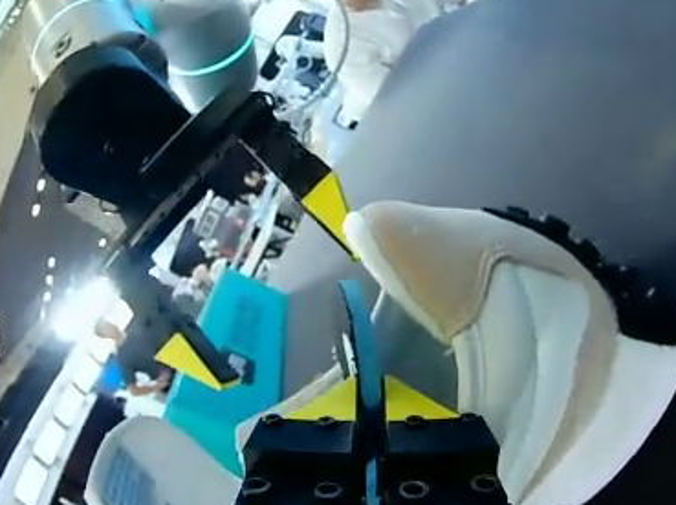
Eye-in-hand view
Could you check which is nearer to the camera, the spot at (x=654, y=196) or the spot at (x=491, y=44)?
The spot at (x=654, y=196).
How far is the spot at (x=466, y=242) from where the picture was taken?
About 3.6 inches.
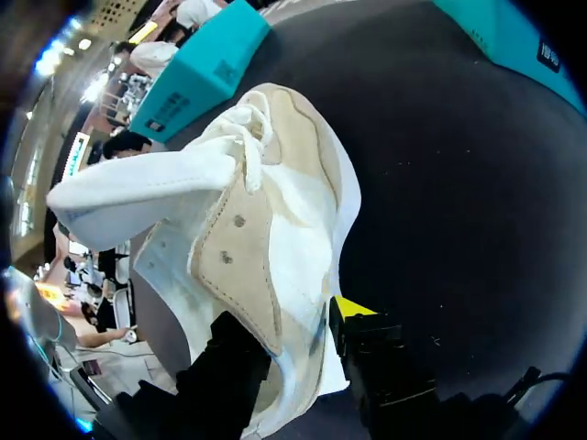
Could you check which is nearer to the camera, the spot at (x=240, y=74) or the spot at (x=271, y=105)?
The spot at (x=271, y=105).
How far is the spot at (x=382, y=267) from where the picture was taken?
About 5.2 inches.
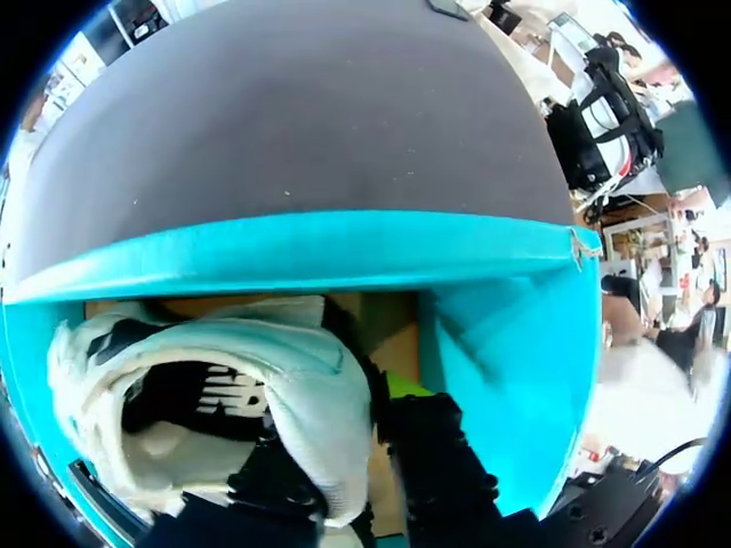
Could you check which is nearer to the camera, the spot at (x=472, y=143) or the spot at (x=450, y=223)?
The spot at (x=450, y=223).
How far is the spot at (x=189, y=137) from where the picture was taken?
About 6.3 inches.
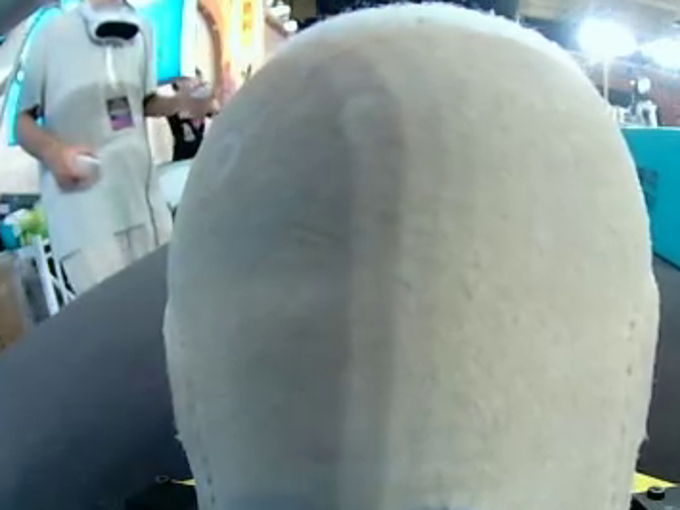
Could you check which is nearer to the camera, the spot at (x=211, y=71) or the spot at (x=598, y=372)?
The spot at (x=598, y=372).
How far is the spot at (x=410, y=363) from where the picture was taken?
About 1.6 inches.
